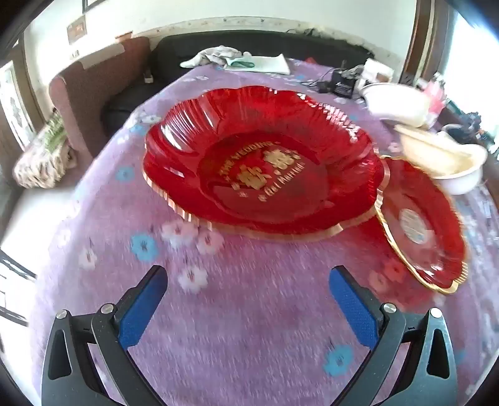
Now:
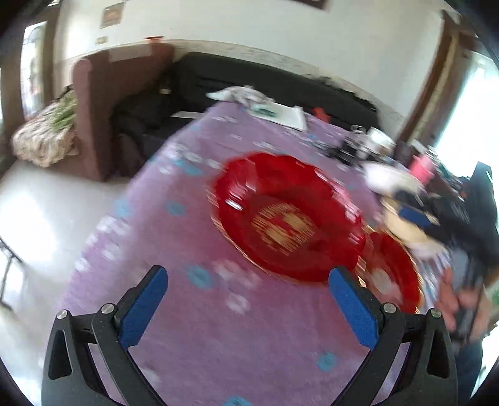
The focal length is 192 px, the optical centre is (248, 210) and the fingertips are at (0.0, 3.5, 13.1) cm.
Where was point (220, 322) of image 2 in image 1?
[169, 306]
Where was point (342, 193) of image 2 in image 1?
[339, 113]
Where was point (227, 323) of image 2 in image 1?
[179, 307]
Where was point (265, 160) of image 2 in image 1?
[222, 96]
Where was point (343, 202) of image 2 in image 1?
[342, 123]
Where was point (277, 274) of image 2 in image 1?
[251, 231]
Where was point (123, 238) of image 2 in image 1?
[74, 220]
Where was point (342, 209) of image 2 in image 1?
[342, 133]
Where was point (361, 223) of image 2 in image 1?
[371, 146]
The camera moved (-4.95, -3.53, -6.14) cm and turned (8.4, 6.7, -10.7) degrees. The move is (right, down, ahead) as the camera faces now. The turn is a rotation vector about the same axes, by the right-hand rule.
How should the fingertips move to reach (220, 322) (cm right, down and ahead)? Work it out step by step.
In image 1: (169, 306)
Lens distortion: too large to triangulate
Depth: about 15.0 cm
Right of the camera: about -2.5 cm
Down from the camera: about 10.0 cm
From the fingertips = (right, down, depth) - fingertips = (-2.5, 10.0, 15.0) - (0.0, 3.5, 13.1) = (-2.5, 6.5, 1.9) cm
If I closed now, would that point be between the fingertips? no
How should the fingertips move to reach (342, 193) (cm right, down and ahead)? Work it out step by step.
In image 1: (339, 113)
Lens distortion: too large to triangulate
Depth: about 25.5 cm
Right of the camera: about 13.7 cm
Down from the camera: about -2.5 cm
From the fingertips = (right, down, depth) - fingertips = (13.7, -2.5, 25.5) - (0.0, 3.5, 13.1) = (13.7, -6.0, 12.4) cm
If I closed now, would that point be between the fingertips? no
